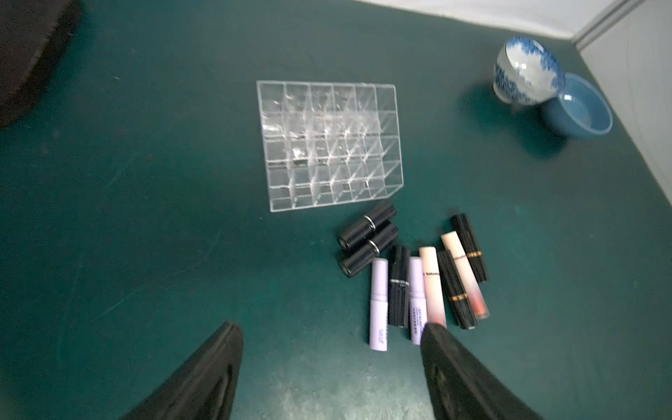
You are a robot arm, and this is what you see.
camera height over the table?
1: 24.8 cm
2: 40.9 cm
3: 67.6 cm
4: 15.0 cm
1

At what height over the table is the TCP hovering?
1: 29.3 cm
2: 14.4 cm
2

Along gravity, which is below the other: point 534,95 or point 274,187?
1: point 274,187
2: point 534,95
1

